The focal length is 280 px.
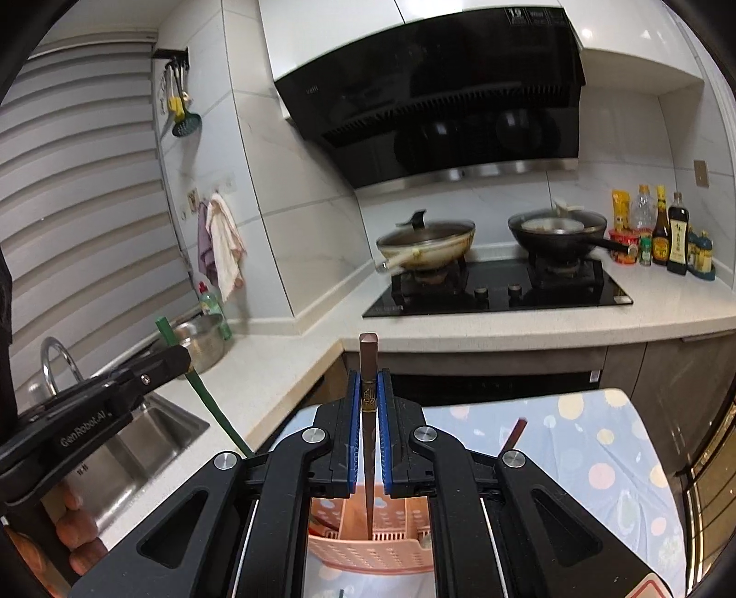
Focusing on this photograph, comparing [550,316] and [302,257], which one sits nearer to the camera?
[550,316]

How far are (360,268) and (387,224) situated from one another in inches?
8.93

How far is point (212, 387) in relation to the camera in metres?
0.644

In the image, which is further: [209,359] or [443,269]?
[443,269]

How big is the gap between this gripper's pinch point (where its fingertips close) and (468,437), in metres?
0.375

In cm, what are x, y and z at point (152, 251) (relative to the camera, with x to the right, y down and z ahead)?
(-78.5, -20.8, 79.3)

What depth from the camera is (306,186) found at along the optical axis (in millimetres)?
868

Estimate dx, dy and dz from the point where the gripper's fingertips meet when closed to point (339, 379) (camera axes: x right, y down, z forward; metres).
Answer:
(-0.084, 0.154, 0.627)

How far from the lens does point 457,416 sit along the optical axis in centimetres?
44.7

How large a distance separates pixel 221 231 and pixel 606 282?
1.128 meters

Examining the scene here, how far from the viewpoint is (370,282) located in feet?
3.673

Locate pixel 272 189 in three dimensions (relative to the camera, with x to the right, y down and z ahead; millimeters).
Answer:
(-278, -340, 732)

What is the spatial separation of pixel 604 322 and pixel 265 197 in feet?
2.989

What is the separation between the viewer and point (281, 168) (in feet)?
2.501

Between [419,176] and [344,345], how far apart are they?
2.252ft

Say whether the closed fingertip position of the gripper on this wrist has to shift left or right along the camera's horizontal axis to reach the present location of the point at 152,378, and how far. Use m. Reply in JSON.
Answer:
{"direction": "left", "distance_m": 0.115}

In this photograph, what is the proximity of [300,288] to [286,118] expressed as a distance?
0.581 metres

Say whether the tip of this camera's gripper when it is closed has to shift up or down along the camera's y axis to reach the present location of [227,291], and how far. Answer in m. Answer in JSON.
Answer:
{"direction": "up", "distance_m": 0.088}

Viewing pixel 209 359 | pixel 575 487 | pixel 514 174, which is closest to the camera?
pixel 575 487

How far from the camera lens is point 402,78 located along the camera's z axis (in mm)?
591

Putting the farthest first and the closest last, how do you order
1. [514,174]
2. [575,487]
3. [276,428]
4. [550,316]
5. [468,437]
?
1. [514,174]
2. [550,316]
3. [276,428]
4. [468,437]
5. [575,487]

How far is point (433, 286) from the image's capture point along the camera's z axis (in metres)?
0.873

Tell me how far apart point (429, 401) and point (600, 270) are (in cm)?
61.9

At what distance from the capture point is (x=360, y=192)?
1109 millimetres

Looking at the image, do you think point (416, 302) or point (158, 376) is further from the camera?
point (416, 302)

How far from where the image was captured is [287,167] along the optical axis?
2.581 ft

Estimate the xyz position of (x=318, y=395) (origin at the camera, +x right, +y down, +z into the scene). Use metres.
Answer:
(-0.124, 0.210, 0.661)
